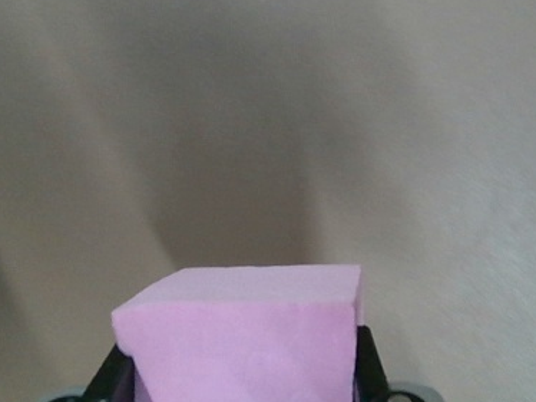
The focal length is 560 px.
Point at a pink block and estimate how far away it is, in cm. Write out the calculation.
Position in the image: (241, 349)
Edge pixels: (139, 377), (351, 377)
Size in pixels = 351 - 139 = 212 px
Real size ≈ 5.1 cm
Depth = focal length · real size / size in pixels = 560 · 5.1 / 212 = 13.5 cm
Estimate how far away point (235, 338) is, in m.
0.129
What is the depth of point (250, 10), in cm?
26.5
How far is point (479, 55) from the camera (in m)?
0.246
